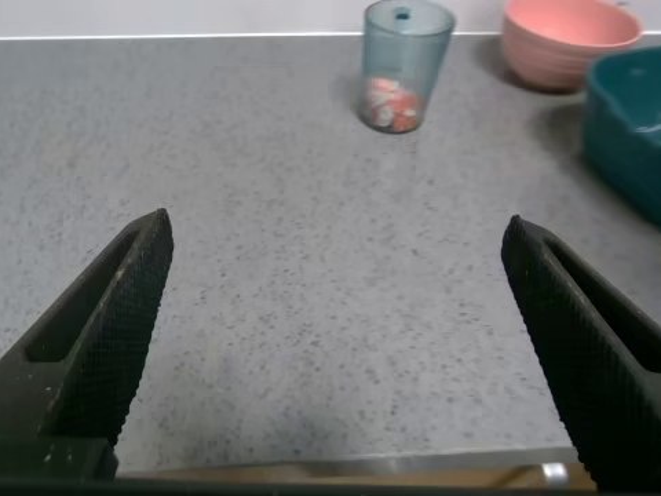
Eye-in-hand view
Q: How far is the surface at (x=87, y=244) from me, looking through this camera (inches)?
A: 13.9 in.
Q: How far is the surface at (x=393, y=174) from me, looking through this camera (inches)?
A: 17.2 in.
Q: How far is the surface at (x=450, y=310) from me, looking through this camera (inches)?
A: 13.3 in.
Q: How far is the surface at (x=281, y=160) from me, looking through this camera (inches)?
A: 17.3 in.
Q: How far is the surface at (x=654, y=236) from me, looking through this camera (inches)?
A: 15.9 in.
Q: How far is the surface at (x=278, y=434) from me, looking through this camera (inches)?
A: 10.6 in.
